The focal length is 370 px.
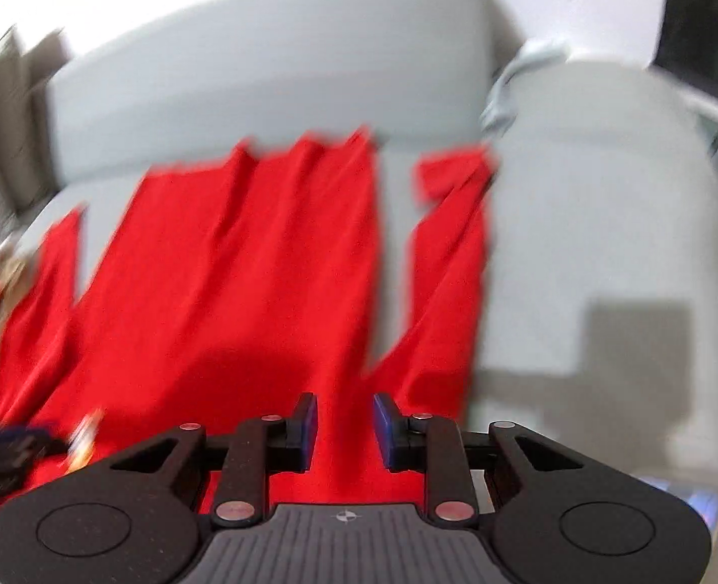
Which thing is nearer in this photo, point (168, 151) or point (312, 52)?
point (312, 52)

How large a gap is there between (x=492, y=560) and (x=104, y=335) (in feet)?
1.32

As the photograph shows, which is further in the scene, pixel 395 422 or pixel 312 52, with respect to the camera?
pixel 312 52

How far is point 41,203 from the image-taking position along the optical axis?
0.64m

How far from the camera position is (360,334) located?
0.29 meters

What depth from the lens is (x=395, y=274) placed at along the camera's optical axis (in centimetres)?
34.2

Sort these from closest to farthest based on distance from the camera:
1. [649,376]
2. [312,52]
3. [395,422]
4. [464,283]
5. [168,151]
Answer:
[395,422] → [649,376] → [464,283] → [312,52] → [168,151]

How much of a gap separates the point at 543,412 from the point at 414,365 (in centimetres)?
9.5

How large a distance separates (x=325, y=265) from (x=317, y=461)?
179 mm

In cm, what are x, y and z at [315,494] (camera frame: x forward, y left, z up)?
(20.4, 2.6, -12.2)

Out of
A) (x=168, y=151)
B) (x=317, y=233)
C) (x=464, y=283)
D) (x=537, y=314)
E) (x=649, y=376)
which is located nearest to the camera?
(x=649, y=376)

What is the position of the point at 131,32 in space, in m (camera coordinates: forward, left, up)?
(0.457, 0.399, 0.469)

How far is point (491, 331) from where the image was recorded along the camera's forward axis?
0.28 meters

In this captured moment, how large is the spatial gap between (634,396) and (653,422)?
2.2cm

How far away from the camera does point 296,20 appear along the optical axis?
0.42 meters

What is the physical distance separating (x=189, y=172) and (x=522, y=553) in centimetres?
58.0

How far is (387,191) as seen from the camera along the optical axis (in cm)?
41.6

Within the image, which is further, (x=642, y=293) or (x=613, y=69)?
(x=613, y=69)

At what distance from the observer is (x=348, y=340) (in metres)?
0.29

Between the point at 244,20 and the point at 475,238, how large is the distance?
0.45m

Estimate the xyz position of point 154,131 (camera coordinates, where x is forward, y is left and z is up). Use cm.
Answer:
(54.0, 35.2, 28.3)

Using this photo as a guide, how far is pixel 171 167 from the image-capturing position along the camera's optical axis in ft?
1.73

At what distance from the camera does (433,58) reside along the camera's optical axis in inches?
16.40
